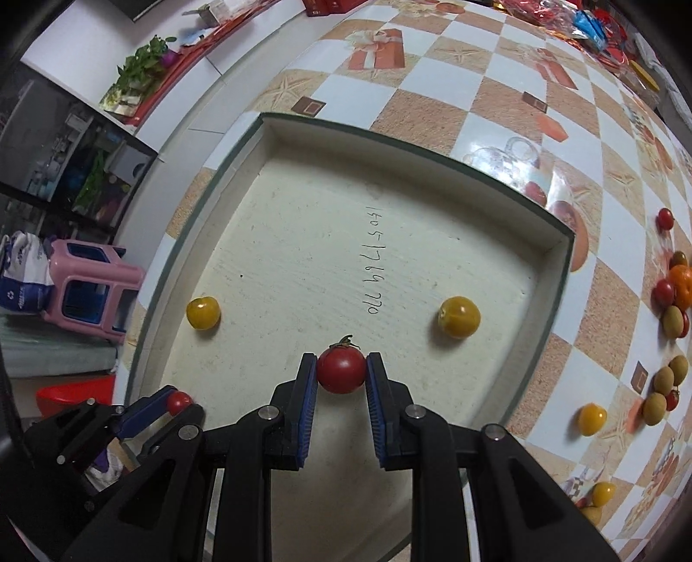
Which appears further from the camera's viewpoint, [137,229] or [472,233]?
[137,229]

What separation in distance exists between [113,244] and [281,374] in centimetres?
147.8

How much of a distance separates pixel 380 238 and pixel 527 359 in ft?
0.337

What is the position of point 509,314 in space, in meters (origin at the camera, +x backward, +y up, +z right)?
(-0.128, -0.011, 0.095)

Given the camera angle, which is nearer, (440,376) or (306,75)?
(440,376)

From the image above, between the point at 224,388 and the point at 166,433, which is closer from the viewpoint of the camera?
the point at 166,433

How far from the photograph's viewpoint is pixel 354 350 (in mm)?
116

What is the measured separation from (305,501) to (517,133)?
0.995 feet

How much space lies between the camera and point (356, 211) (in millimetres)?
153

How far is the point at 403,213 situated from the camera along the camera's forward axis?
0.481 ft

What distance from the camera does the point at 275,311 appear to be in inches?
6.14

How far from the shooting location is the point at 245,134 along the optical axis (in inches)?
5.82

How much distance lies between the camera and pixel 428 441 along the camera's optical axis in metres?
0.062

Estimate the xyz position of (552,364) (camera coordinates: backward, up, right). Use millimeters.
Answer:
(-118, -42, 128)

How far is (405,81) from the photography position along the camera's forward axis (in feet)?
0.544

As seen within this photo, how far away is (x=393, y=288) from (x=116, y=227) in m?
1.498

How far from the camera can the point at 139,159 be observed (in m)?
0.907
